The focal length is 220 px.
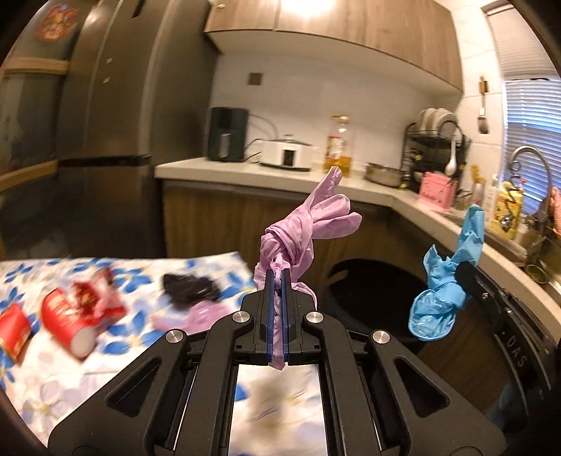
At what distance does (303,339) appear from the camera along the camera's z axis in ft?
0.24

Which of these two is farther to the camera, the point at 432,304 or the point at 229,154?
the point at 229,154

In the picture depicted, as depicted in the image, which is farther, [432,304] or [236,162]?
[236,162]

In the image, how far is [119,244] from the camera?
76.7cm

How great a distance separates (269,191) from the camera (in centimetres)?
80.8

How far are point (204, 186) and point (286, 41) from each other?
0.90 meters

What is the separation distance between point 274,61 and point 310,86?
28.9 cm

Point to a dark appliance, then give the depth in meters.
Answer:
[227,135], 0.991 meters

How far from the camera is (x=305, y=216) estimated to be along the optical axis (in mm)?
138

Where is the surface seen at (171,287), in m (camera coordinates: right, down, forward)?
(-0.172, 0.103, 0.303)

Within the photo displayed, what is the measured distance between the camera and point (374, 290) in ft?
1.36

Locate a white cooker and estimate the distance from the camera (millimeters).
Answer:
(288,154), 971 millimeters

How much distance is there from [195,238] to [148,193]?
28.4 centimetres

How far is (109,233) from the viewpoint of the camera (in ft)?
2.46

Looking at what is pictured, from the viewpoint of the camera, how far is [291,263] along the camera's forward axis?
0.427 ft

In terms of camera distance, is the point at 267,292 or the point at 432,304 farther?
the point at 432,304

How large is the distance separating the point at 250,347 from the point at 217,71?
1.51 meters

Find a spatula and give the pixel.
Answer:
(483, 108)

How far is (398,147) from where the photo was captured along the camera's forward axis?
48.21 inches

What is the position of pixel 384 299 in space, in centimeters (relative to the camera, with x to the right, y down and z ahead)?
(23.1, 16.5, 40.5)
